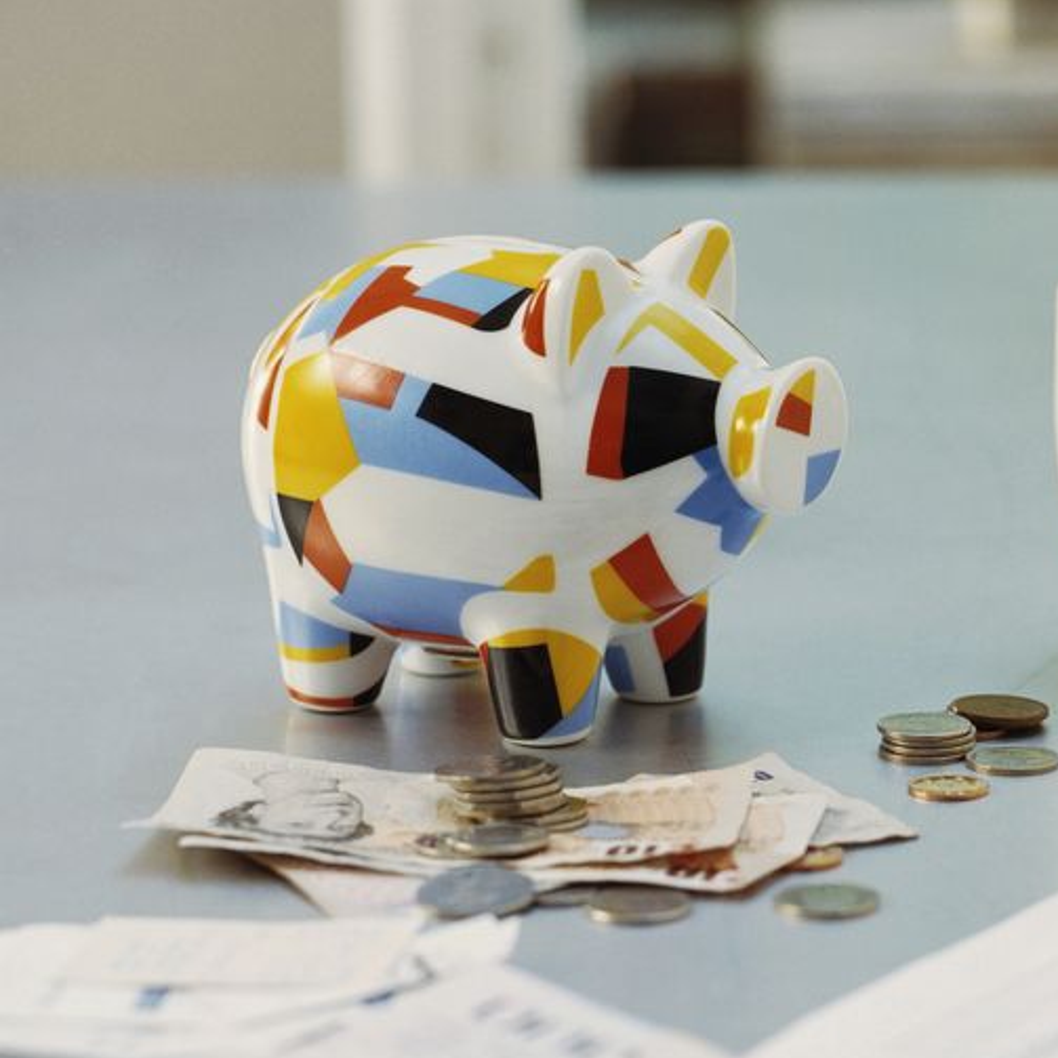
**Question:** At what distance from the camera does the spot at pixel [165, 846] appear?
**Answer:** About 85 cm.

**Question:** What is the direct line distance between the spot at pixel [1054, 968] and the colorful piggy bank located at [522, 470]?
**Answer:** That's roughly 18 cm.

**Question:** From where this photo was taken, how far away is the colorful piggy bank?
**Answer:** Depth: 88 cm.

